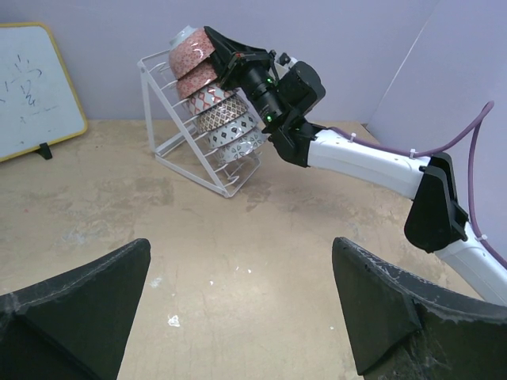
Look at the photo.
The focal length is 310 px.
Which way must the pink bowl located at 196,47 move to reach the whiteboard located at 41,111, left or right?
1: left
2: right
1
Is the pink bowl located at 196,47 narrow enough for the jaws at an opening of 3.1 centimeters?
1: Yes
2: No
2
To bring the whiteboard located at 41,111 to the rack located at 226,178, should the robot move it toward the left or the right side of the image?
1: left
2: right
2
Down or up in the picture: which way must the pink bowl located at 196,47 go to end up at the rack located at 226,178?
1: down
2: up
1
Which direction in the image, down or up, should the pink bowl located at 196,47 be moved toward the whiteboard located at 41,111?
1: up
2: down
2
